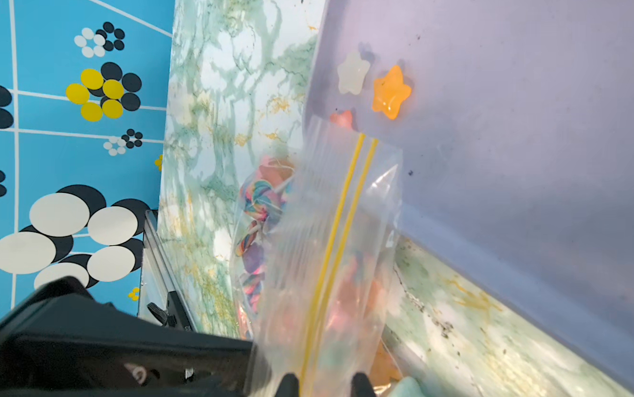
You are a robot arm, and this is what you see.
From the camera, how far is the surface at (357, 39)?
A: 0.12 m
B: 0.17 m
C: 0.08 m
B

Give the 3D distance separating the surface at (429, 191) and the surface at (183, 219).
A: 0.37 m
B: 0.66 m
A

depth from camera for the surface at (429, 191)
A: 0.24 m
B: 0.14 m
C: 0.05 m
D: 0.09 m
B

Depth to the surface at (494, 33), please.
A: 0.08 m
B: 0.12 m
B

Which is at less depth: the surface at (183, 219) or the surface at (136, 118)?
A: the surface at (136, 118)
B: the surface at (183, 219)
B

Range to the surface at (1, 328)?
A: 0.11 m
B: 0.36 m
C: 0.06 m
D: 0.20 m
A

